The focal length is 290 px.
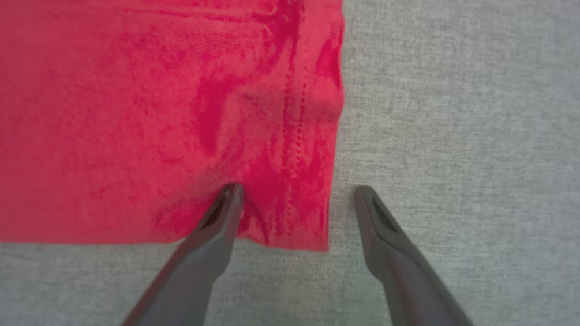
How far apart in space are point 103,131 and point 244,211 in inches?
2.23

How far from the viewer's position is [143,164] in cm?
9.8

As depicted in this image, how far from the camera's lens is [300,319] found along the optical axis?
10.4cm

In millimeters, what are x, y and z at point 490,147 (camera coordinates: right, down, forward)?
(78, -6, 109)

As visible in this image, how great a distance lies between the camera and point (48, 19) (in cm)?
9.4

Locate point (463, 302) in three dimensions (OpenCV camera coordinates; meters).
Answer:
(0.067, 0.054, 0.108)

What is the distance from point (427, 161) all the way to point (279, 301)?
0.076m

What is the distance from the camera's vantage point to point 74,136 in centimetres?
9.6

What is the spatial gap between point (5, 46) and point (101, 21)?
35 millimetres

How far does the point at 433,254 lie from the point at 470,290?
22mm

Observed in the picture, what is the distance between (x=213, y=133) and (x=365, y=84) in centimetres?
5.8

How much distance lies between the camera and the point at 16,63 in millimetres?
94

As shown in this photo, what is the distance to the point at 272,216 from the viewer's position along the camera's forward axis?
3.93 inches

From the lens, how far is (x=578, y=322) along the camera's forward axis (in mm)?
112

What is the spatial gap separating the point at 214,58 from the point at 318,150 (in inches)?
1.92

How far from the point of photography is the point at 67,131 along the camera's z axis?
0.096 metres

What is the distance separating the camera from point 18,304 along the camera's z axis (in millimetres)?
97

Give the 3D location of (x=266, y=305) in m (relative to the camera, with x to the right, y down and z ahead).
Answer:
(-0.008, 0.052, 0.103)
